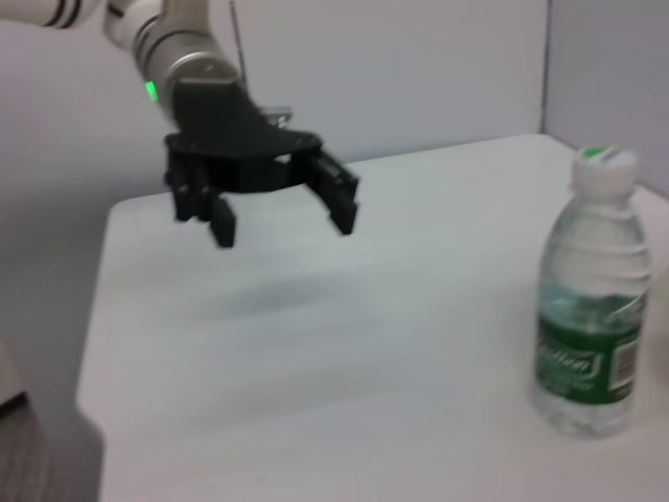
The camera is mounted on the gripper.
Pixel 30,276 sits 84.9 cm from the camera.
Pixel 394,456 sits 39.4 cm from the camera.
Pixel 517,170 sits 78.8 cm from the camera.
